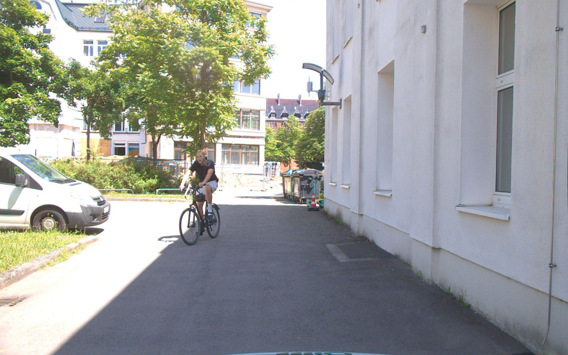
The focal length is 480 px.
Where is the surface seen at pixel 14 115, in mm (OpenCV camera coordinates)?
(-13733, -2835, 23875)

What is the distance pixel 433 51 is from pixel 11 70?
26.3 m

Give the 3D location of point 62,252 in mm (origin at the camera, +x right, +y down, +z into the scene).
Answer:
(-3817, 1256, 8069)

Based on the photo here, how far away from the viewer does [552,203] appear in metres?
3.91

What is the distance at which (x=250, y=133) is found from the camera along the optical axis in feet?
193

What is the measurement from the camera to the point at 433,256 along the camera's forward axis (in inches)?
247

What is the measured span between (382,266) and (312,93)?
9.55m

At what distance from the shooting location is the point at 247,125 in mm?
64102

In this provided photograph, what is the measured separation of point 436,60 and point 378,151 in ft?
11.2

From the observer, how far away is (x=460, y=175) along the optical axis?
5673 mm

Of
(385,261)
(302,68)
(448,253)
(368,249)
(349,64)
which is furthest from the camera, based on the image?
(302,68)

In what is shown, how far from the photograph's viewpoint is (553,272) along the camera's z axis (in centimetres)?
387

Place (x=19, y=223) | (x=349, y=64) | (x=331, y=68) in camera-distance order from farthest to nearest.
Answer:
1. (x=331, y=68)
2. (x=349, y=64)
3. (x=19, y=223)

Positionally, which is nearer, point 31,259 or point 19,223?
point 31,259

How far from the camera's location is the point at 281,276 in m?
6.92

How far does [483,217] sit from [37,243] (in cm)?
734

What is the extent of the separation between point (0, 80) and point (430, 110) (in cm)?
2706

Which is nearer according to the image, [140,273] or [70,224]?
[140,273]

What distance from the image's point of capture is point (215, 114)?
84.4ft

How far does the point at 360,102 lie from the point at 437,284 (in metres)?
5.39

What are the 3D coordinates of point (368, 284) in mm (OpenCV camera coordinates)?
(1051, 1378, 6294)

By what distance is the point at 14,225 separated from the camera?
32.6 ft
